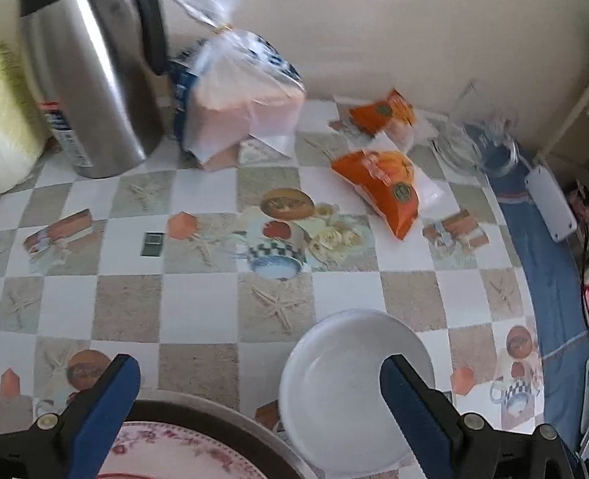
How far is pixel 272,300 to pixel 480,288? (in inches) Best guess: 9.2 inches.
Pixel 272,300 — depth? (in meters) I'd estimate 0.256 meters.
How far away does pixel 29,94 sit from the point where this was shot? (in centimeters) Roughly 21.9 centimeters.
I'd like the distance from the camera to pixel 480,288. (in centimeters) 29.3 centimeters.
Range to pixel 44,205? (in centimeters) 26.8 centimeters.
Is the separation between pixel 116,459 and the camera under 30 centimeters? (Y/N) Y
